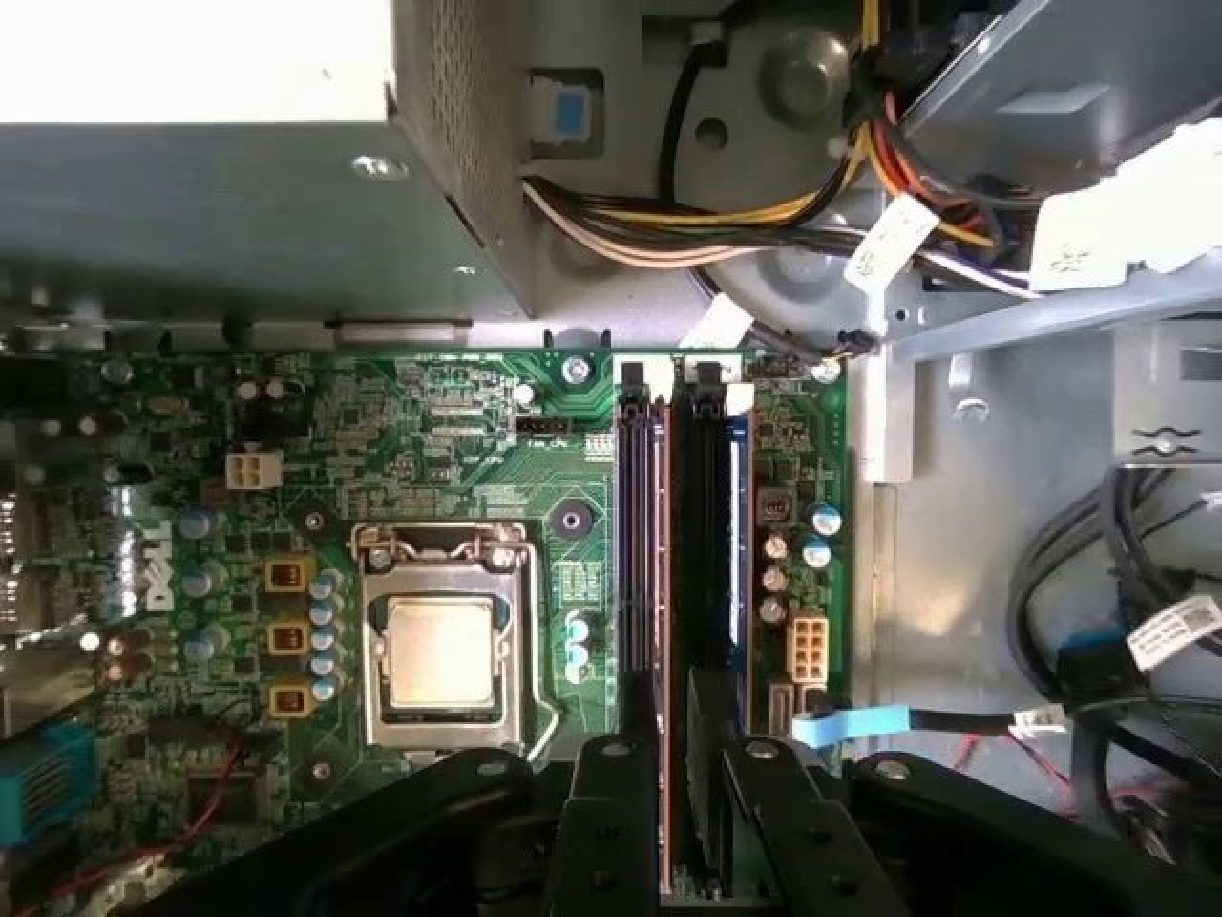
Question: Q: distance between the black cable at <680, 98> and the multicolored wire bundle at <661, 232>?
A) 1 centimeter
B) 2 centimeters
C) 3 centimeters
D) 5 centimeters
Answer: D)

